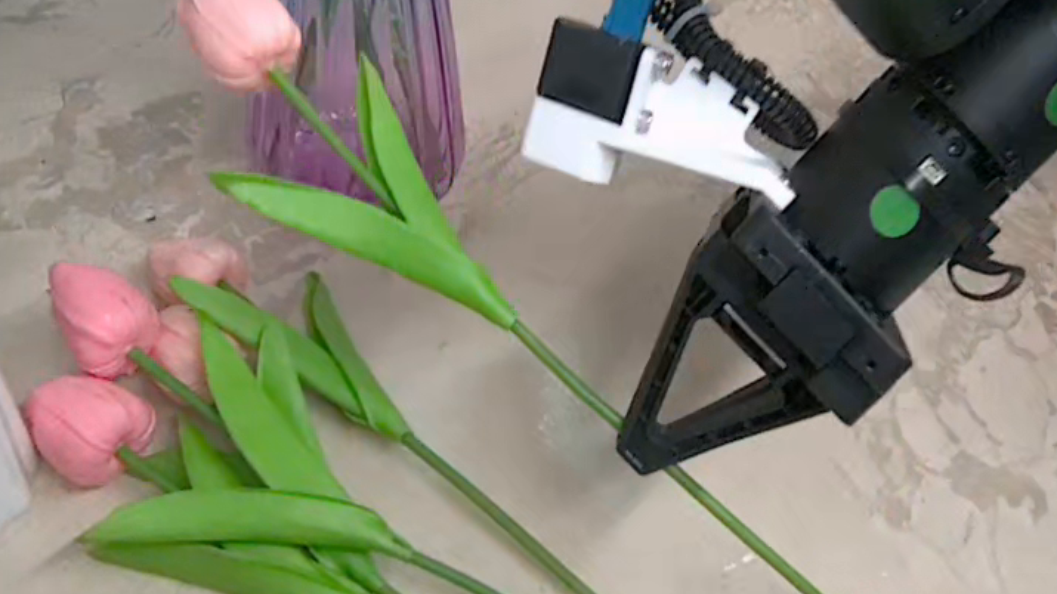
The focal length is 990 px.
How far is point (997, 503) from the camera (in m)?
0.46
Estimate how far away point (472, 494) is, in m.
0.39
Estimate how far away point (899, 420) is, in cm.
47.9
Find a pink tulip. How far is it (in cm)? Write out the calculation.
Pixel: (105, 313)
Opposite edges: (81, 265), (129, 361)
Apparent span = sqrt((129 - 81)^2 + (361 - 265)^2) = 107 px
Real span ≈ 3.9 cm
Depth = focal length * real span / apparent span = 990 * 3.9 / 107 = 36.1 cm
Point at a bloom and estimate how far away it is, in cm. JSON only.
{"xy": [86, 418], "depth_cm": 36.2}
